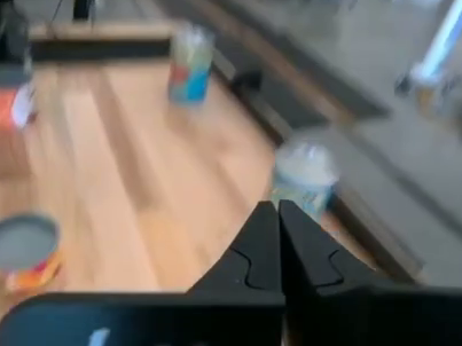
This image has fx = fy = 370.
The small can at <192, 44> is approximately six centimetres in width.
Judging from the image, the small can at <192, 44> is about twelve centimetres long.
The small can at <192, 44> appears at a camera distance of fifty-seven centimetres.
